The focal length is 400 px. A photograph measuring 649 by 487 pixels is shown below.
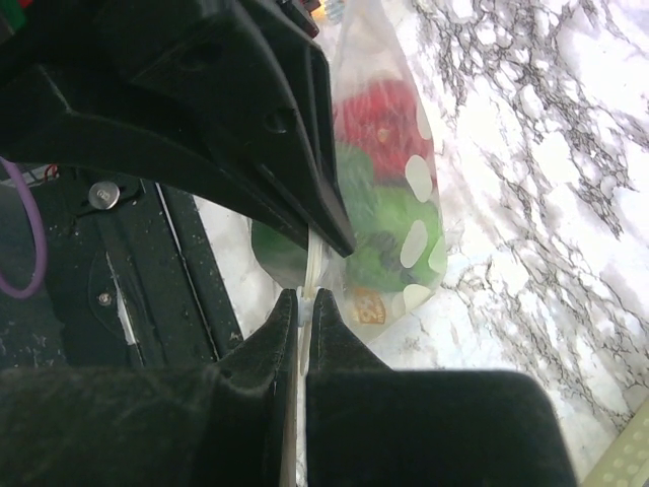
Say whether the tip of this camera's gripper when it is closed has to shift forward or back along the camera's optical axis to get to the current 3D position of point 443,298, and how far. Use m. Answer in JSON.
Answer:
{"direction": "forward", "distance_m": 0.228}

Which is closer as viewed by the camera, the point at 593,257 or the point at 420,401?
the point at 420,401

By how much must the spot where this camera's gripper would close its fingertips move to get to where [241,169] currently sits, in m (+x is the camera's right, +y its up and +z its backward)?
(-0.019, 0.042, 0.030)

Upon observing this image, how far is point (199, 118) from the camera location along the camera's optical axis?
10.6 centimetres

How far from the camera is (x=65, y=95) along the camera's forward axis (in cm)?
7.1

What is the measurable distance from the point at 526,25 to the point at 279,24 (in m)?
0.455

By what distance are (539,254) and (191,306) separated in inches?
13.43

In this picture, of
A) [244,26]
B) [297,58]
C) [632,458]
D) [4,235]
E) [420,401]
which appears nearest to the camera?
[420,401]

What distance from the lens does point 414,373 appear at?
34mm

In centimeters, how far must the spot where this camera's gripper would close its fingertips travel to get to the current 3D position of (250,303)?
23.5

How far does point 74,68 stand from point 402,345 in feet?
1.116

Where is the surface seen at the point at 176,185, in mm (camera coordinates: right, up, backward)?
(-43, 17, -114)

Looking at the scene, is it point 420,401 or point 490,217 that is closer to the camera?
point 420,401

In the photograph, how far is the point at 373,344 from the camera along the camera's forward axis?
0.368 metres

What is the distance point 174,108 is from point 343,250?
85 millimetres

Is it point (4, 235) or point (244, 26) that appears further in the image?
point (4, 235)

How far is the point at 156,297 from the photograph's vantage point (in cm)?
37.5

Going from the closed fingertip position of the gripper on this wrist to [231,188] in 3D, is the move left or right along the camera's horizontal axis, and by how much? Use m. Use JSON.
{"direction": "left", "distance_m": 0.023}

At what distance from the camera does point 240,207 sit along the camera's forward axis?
12.9 centimetres

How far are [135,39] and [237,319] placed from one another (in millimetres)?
324

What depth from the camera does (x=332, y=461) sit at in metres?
0.030

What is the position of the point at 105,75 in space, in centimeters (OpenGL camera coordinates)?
(-4.5, 3.4, -8.0)

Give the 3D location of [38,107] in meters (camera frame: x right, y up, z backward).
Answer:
(-0.052, 0.025, -0.071)

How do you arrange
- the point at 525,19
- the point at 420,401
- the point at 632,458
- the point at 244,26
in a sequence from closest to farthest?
1. the point at 420,401
2. the point at 244,26
3. the point at 632,458
4. the point at 525,19

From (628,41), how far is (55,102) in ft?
1.870

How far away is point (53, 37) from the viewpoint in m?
0.068

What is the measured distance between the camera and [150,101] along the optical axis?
90 millimetres
